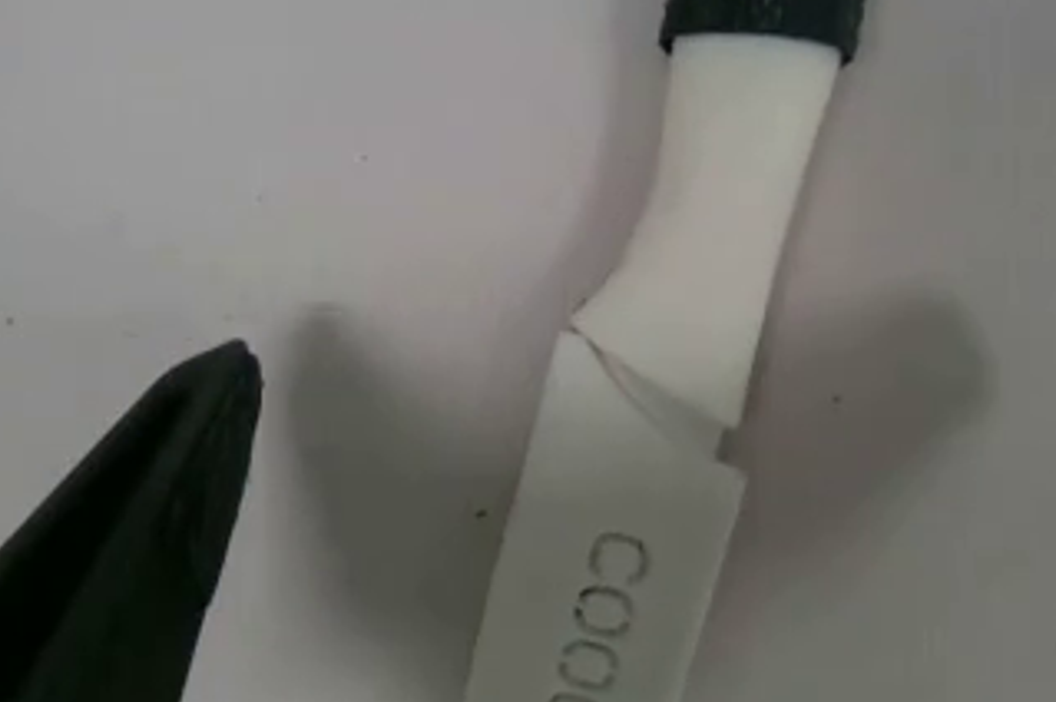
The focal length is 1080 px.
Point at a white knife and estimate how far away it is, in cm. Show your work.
Position in the image: (667, 554)
Edges: (550, 362), (741, 414)
Apparent size = sqrt((741 - 550)^2 + (414 - 362)^2) = 198 px
Actual size: about 2.3 cm
Distance from the camera = focal length * actual size / apparent size = 1080 * 2.3 / 198 = 12.5 cm
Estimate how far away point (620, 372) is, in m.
0.124
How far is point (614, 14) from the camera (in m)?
0.123
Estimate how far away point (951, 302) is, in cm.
12.8
